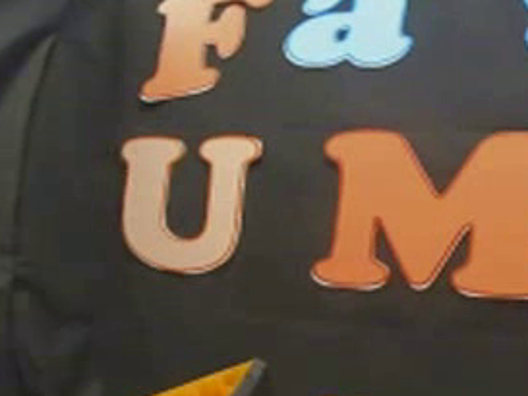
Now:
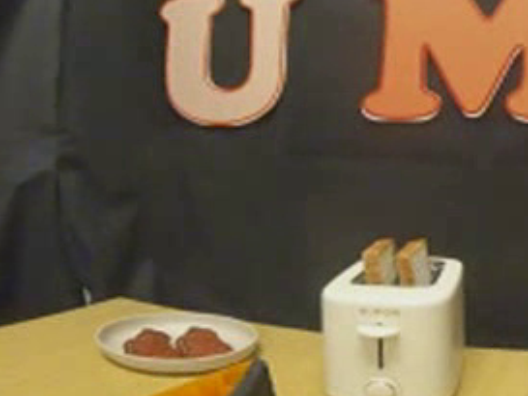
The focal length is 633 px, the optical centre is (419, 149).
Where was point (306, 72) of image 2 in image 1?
[260, 232]
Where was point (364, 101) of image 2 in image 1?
[315, 266]
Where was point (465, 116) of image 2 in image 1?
[411, 288]
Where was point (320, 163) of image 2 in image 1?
[269, 320]
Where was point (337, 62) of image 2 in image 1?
[290, 226]
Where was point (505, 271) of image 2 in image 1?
out of view
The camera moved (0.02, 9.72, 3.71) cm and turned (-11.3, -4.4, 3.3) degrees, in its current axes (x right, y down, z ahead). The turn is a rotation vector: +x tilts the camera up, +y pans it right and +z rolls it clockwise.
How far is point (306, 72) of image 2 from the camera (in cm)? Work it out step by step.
In image 1: (260, 232)
Lens distortion: too large to triangulate
Depth ≈ 102.9 cm
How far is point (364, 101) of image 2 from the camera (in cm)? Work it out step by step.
In image 1: (315, 266)
Lens distortion: too large to triangulate
Depth ≈ 99.8 cm
